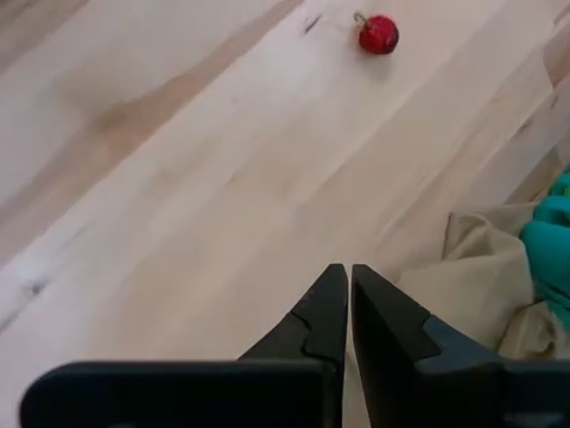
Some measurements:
From the camera's point of view, is the point at (228, 224) more than 10 centimetres away?
Yes
Of the two, the point at (0, 159) and the red cherry @ (377, 35), which is closest to the camera?
point at (0, 159)
Depth-wise, which is further back, the worktop @ (152, 178) or the point at (544, 318)?
point at (544, 318)
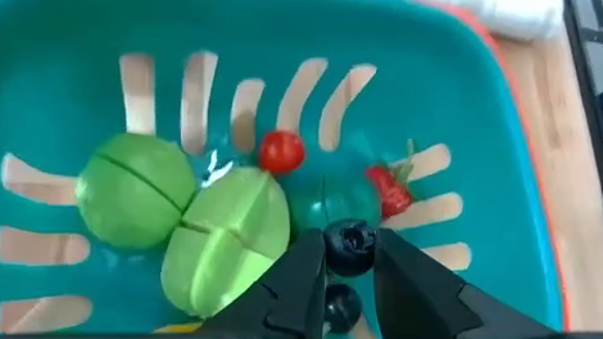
From the camera's point of view, is the tupperware @ (520, 136) more than 30 centimetres away?
No
Of the two, the dark berry @ (350, 242) and the point at (450, 108), which is closest to the camera?
dark berry @ (350, 242)
Depth-wise, which is further back, the point at (492, 8) or the point at (253, 111)?
point at (492, 8)
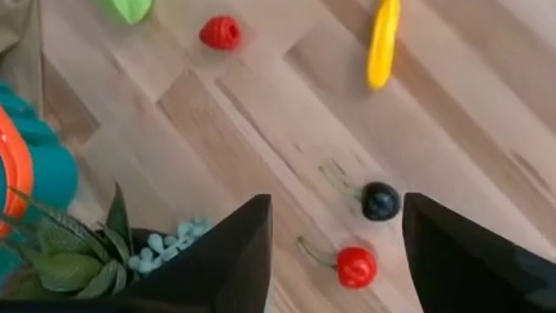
From the camera's point of view, is the dark berry @ (380, 202) more than 14 centimetres away?
Yes
Of the two, the point at (188, 207) and the red ball @ (356, 265), which is closest to the camera?
red ball @ (356, 265)
Depth-wise, which is further back, the point at (389, 21) or the point at (475, 307)?
point at (389, 21)
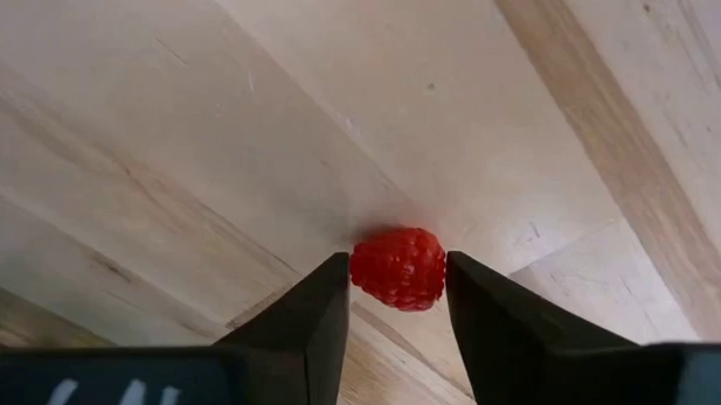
From the camera's point of view, is the point at (658, 145) more than 4 centimetres away?
Yes
Of the two, the point at (517, 322) and the small red berry @ (397, 269), which is closest to the camera?
point at (517, 322)
Depth-wise, which is further back, the point at (151, 223) or the point at (408, 117)?
point at (151, 223)
